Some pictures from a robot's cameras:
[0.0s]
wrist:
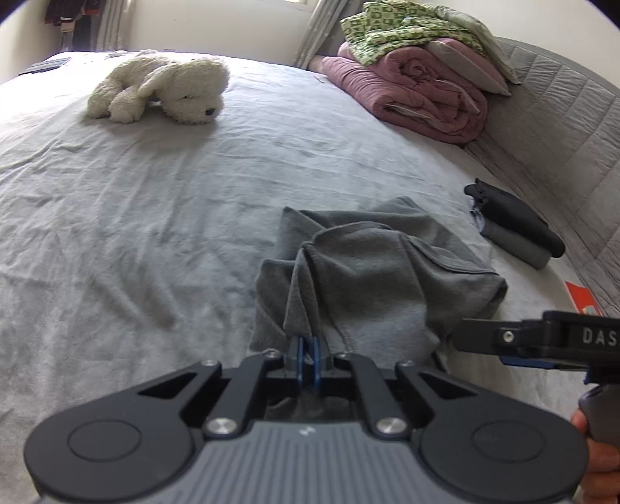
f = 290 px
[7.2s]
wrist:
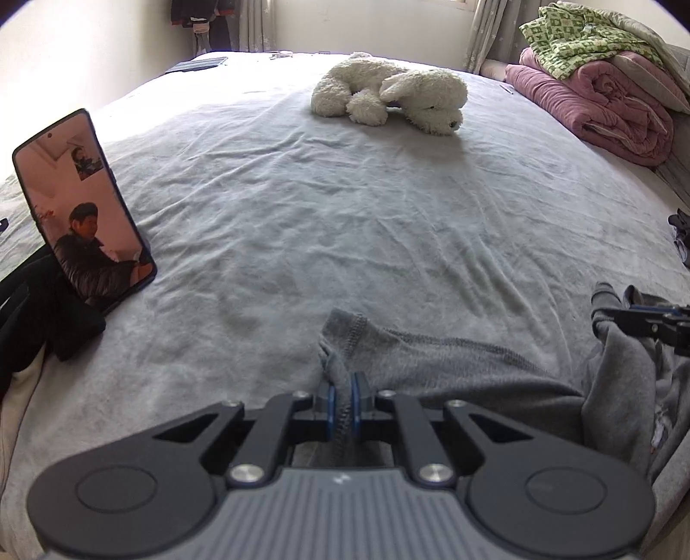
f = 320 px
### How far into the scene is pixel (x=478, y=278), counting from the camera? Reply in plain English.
It's roughly 0.253 m from the lens.

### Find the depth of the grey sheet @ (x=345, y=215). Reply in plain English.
0.295 m.

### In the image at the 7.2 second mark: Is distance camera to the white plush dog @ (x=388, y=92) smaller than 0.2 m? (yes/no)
no

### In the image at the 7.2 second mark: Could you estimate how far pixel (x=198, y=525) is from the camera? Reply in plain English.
Roughly 0.042 m.

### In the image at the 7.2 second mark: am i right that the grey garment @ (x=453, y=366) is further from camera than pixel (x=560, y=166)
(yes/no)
no

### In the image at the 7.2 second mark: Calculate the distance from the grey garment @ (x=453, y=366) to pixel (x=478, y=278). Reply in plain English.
I get 0.106 m.

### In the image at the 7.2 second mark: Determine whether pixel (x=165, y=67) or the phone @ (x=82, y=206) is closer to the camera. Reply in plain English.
The phone @ (x=82, y=206) is the nearer one.

